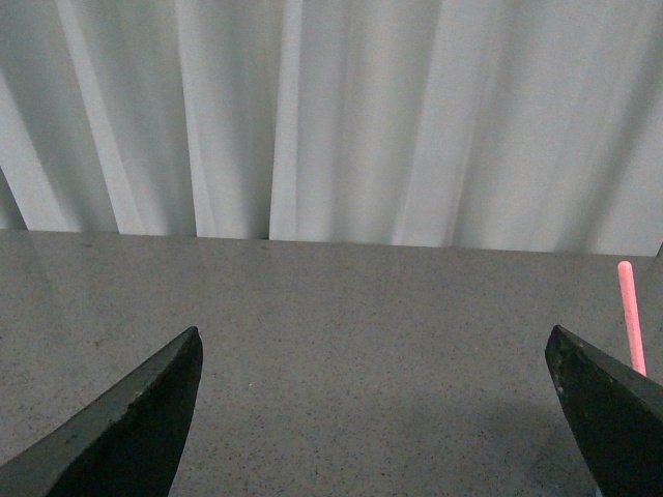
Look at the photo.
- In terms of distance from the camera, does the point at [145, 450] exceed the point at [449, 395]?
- no
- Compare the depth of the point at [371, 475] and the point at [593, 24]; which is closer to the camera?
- The point at [371, 475] is in front.
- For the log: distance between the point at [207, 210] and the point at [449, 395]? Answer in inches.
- Just about 18.7 inches.
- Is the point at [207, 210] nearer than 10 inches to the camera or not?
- no
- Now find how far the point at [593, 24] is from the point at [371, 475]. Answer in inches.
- Straight line: 22.4 inches.
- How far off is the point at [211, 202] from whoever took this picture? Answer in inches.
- 26.8 inches or so.
